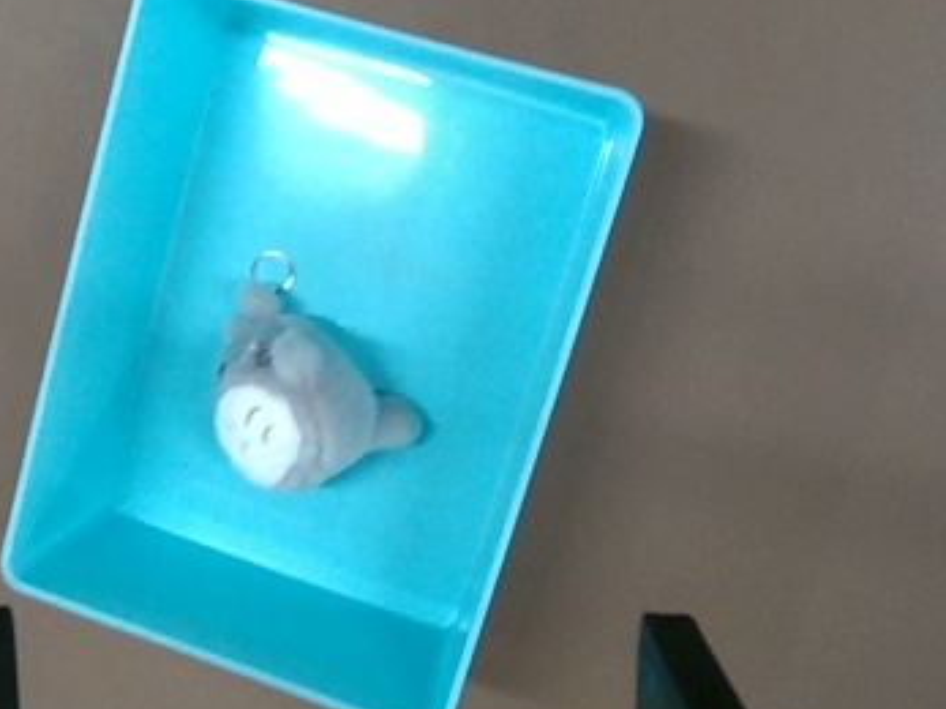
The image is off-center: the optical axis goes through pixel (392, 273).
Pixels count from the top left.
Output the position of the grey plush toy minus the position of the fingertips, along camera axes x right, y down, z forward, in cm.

(-3.8, 0.6, 36.5)

